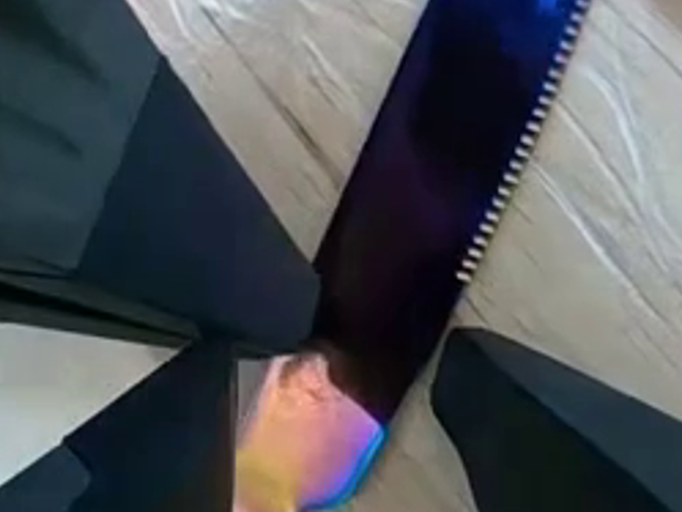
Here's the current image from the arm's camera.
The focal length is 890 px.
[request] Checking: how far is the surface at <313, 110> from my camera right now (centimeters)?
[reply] 12.5 centimeters
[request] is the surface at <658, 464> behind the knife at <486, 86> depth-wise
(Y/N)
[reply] N
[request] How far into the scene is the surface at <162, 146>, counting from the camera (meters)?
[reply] 0.102 meters
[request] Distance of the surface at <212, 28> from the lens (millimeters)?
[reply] 133 millimeters
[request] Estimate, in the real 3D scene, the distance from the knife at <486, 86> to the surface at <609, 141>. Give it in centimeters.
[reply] 1.6 centimeters
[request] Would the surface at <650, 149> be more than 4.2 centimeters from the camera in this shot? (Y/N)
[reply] Y
